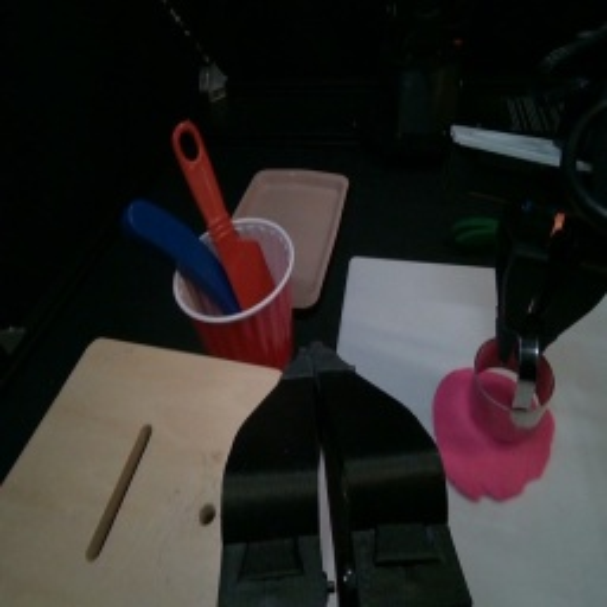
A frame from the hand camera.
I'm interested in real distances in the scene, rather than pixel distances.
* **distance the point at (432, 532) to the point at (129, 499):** 18.1 cm
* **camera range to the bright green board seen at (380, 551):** no bright green board in view
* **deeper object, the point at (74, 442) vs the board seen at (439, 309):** the board seen at (439, 309)
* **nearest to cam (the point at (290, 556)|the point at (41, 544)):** the point at (290, 556)
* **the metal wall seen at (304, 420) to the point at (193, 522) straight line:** can't see any metal wall
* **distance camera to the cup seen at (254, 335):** 28.7 cm
